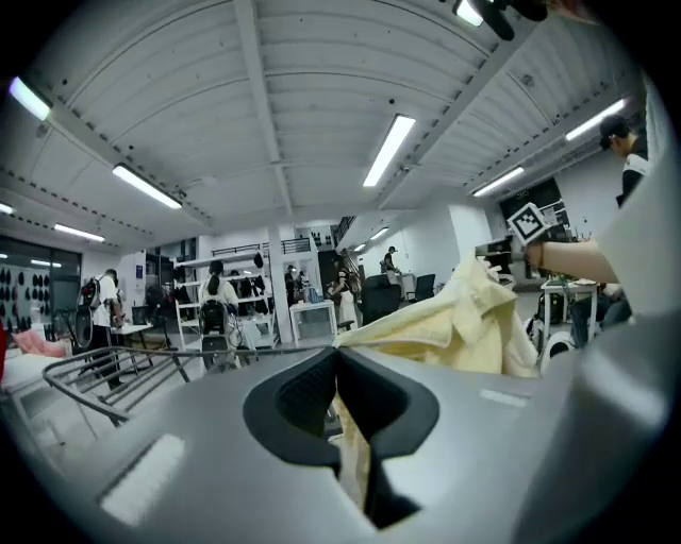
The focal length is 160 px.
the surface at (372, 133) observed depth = 1.6 m
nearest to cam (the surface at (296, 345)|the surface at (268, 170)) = the surface at (268, 170)
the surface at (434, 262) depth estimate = 3.6 m
